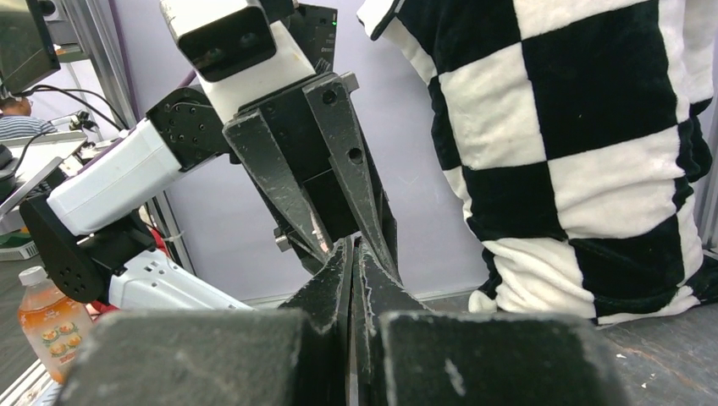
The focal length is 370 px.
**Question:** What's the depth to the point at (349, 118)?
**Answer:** 18.9 centimeters

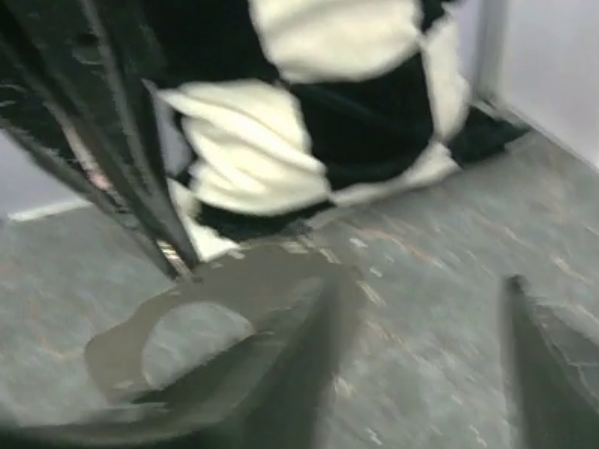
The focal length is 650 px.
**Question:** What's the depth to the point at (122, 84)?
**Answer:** 21.5 centimeters

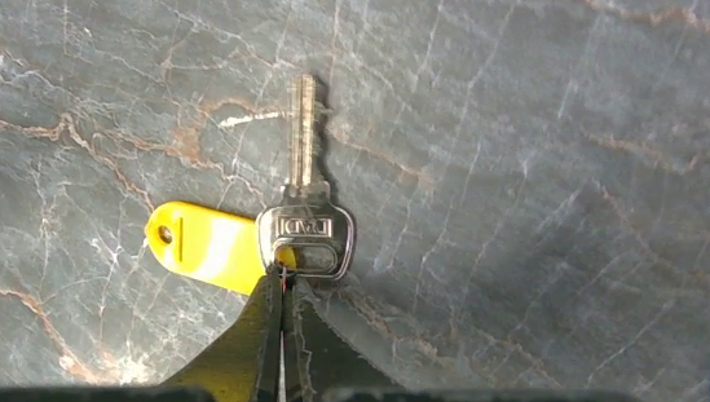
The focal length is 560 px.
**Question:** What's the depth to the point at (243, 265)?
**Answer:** 15.4 centimeters

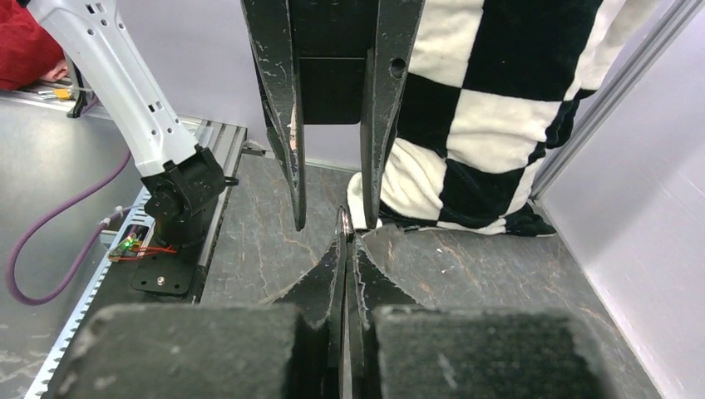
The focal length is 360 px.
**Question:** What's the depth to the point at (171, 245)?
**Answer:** 49.3 centimeters

